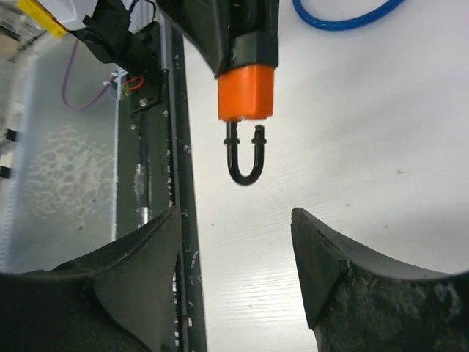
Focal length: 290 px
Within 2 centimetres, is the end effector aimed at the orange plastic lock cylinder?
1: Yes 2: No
2: No
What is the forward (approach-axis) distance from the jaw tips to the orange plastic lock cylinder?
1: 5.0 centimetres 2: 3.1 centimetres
1: 5.0 centimetres
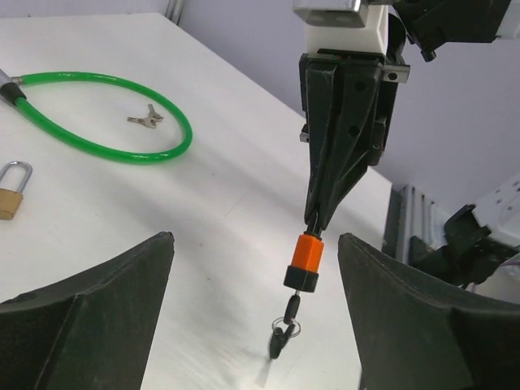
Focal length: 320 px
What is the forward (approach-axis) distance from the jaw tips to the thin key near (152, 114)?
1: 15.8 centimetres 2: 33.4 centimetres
2: 33.4 centimetres
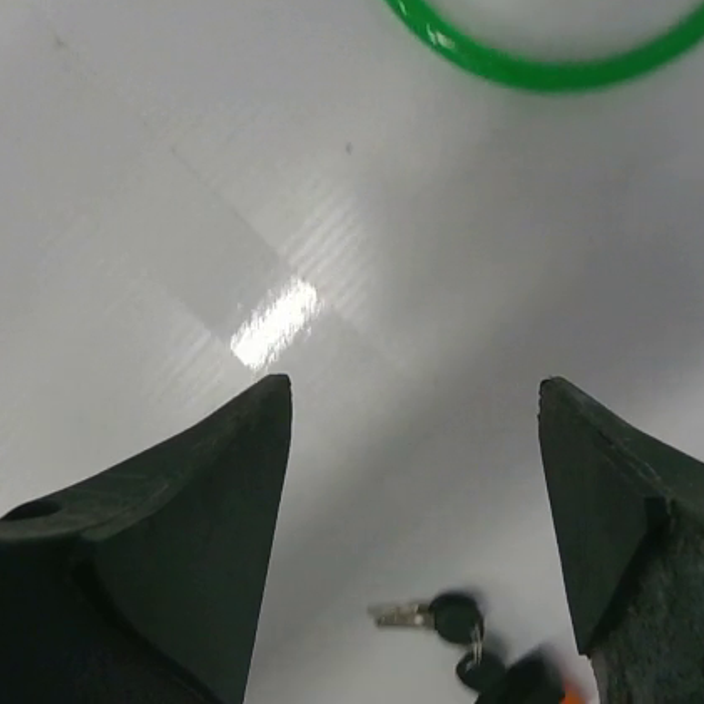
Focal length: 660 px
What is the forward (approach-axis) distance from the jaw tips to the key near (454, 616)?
0.9 centimetres
